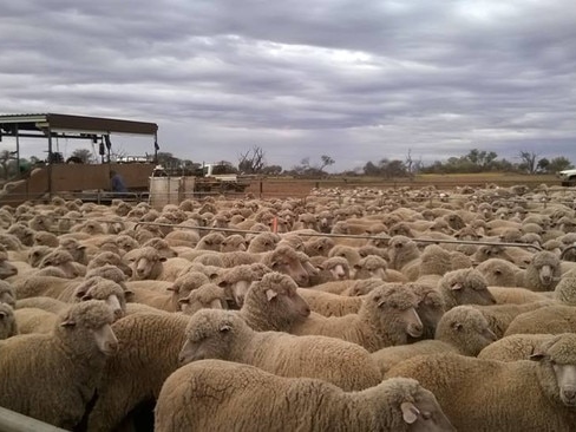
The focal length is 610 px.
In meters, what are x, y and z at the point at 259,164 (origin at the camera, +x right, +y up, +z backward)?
(-2.30, 4.07, -48.53)

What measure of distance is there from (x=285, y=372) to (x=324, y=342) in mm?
355

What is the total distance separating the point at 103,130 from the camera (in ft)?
84.7

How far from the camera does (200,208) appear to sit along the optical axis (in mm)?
17412

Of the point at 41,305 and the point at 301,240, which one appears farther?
the point at 301,240

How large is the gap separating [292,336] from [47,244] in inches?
296

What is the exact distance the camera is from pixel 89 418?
479cm

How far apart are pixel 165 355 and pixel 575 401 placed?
118 inches

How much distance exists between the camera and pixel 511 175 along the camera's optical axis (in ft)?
174

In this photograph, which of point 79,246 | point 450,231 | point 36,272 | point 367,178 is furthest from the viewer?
point 367,178

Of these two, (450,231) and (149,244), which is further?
(450,231)

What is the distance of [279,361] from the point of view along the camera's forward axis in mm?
4394

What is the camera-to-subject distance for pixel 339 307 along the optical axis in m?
6.12

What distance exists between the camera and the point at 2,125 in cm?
2378

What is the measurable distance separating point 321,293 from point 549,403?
2810 millimetres

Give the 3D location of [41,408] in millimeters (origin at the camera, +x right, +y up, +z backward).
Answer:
(-1784, -1399, -4407)

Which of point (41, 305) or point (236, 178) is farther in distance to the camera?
point (236, 178)

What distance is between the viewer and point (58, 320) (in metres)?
4.82

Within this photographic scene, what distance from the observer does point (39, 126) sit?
23461 mm

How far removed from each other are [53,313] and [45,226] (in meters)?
7.95

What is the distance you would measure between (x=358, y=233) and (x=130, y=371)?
832 centimetres

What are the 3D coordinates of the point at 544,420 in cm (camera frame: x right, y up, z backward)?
(168, -134, -403)

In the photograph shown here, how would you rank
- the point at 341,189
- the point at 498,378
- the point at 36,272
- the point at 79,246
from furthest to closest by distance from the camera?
the point at 341,189
the point at 79,246
the point at 36,272
the point at 498,378
